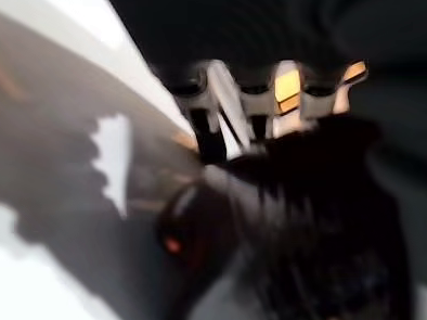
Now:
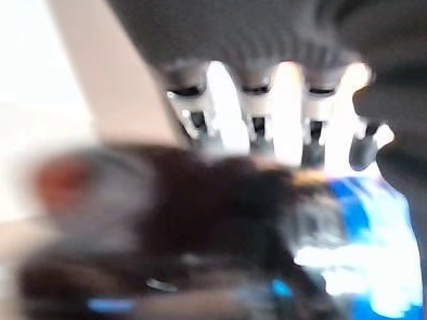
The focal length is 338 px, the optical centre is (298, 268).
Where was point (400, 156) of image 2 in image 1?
on the gripper
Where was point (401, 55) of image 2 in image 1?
on the gripper
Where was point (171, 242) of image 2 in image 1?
moved
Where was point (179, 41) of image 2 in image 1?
on the gripper
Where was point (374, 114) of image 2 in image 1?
on the gripper
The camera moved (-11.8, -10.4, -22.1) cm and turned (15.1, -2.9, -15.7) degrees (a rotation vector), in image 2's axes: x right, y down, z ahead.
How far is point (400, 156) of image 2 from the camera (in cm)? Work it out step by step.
Same point in image 1: it moves with the camera, so can't triangulate
Depth by eye ≈ 6.7 cm
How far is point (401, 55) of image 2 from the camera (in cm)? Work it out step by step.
Same point in image 1: it moves with the camera, so can't triangulate
Depth by eye ≈ 5.5 cm
